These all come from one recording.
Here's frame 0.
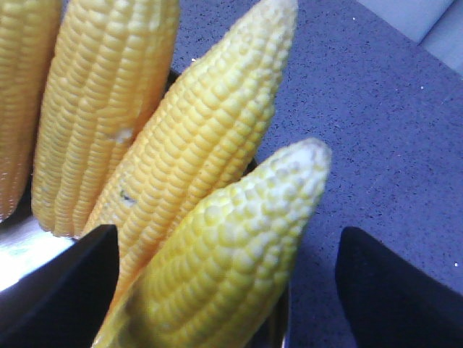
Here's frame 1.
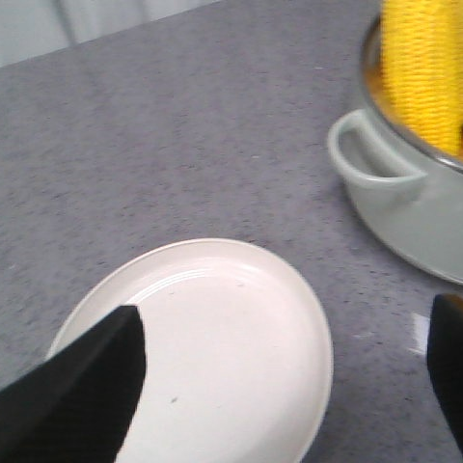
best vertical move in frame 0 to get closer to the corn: up
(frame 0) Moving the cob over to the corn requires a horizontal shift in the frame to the left.
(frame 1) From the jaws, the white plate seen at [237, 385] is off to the left as seen in the photo.
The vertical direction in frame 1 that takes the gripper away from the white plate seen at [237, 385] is up.
